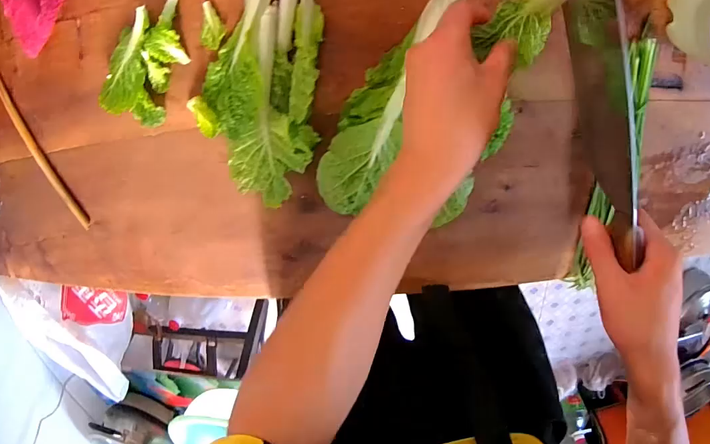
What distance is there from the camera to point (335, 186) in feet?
1.262

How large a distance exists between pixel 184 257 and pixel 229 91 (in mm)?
231

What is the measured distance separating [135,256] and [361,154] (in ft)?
1.124

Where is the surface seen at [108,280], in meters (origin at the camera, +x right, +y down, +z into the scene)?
(-0.366, 0.093, 0.522)

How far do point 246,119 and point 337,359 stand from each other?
0.213 metres

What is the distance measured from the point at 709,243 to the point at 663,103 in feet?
0.876

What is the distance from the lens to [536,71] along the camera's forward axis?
1.088 feet

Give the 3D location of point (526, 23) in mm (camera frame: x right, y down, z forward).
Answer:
(127, -153, 270)

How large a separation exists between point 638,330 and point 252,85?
1.153ft

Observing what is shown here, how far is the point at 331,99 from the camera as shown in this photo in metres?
0.356

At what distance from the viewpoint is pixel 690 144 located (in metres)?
0.353

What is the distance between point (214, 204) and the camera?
1.416 feet

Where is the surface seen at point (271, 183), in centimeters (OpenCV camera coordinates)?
(-7.9, -3.4, 38.2)

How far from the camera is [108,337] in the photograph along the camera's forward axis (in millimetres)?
885

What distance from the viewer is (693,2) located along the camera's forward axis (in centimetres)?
23.1

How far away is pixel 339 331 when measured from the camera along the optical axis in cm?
24.5

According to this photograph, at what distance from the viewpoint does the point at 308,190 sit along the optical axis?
406 millimetres
